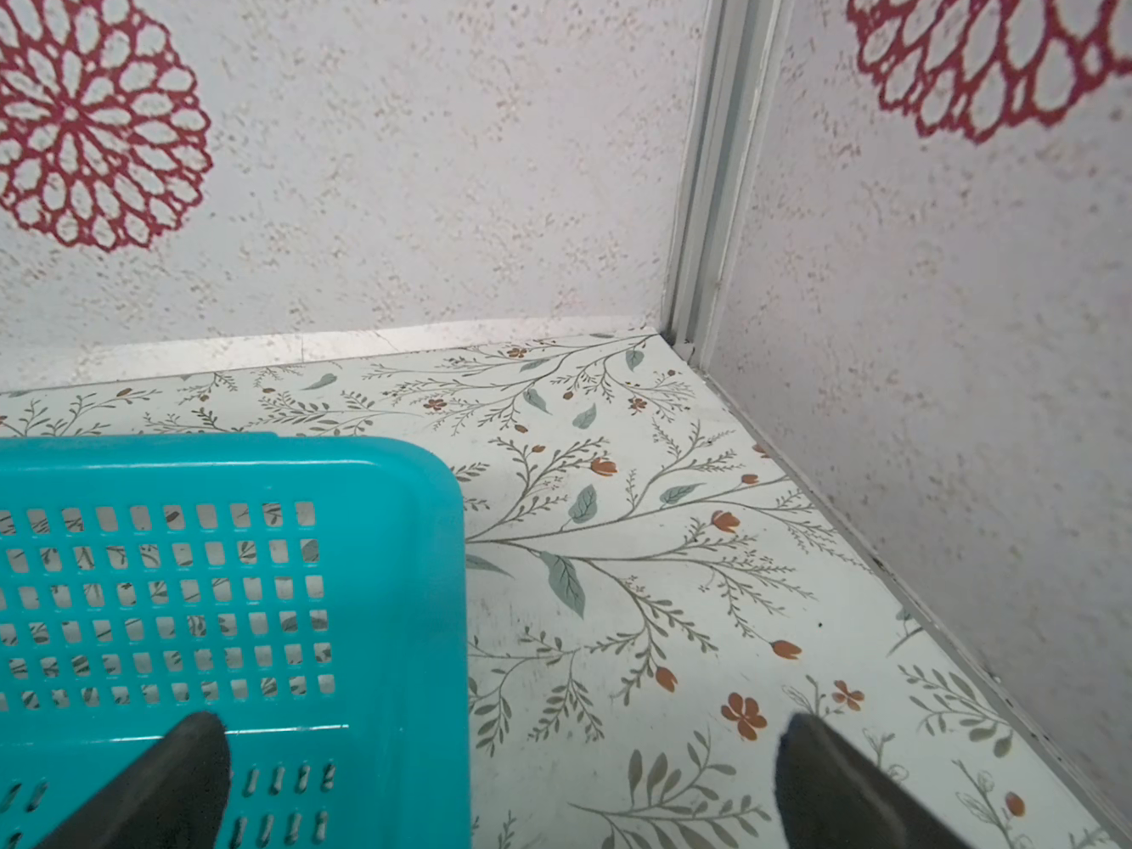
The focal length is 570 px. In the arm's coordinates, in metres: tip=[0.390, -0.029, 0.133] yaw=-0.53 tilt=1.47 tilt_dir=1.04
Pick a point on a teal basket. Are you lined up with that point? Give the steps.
Teal basket: at (92, 464)
Where the gripper would land, going straight down: below the picture
Offset right in the picture ≈ -0.128 m
Offset up in the picture ≈ 0.087 m
Picture right, in the arm's axes = (cos(yaw), sin(yaw)) = (cos(-0.53), sin(-0.53)) = (0.863, -0.506)
Picture up, in the arm's axes = (-sin(yaw), cos(yaw)) = (0.506, 0.863)
Move = offset right × picture right + offset up × picture up = -0.128 × (0.863, -0.506) + 0.087 × (0.506, 0.863) = (-0.066, 0.140) m
Target = tip + move = (0.390, -0.029) + (-0.066, 0.140) = (0.324, 0.111) m
Distance to move = √((-0.066)² + 0.140²) = 0.155 m
Lined up (within 0.02 m)? 0.155 ≥ 0.02, so no
